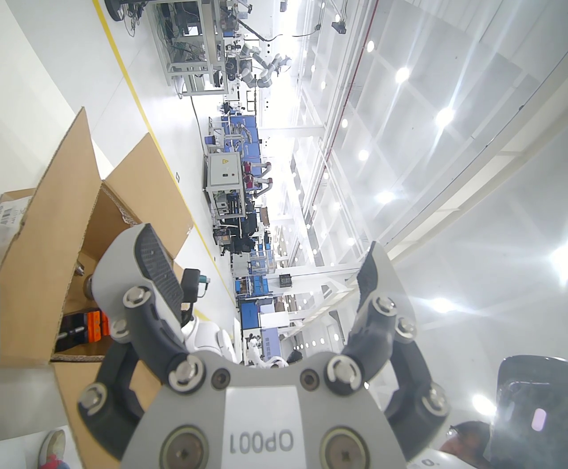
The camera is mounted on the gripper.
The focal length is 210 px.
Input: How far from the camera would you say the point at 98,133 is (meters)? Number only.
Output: 1.42
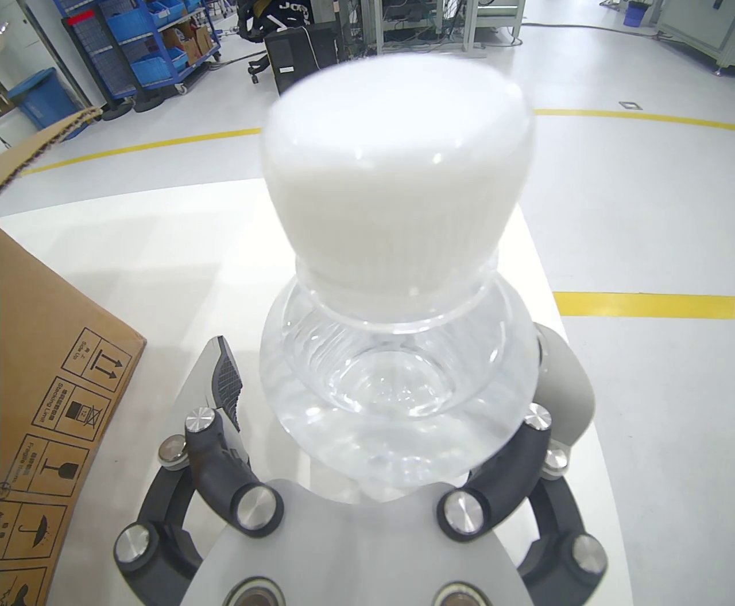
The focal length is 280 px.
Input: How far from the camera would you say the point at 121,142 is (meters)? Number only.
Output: 2.06
